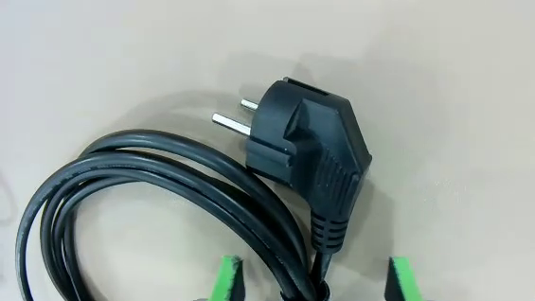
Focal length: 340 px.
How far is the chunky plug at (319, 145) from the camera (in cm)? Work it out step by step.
Physical span ~ 3.2 cm
Edges: (278, 181), (354, 117)
Span in the image = sqrt((354 - 278)**2 + (181 - 117)**2) = 99 px
Distance = focal length * physical span / span in the image = 340 * 3.2 / 99 = 11.0 cm
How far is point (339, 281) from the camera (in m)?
0.16
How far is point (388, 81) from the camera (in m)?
0.13
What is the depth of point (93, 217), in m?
0.15
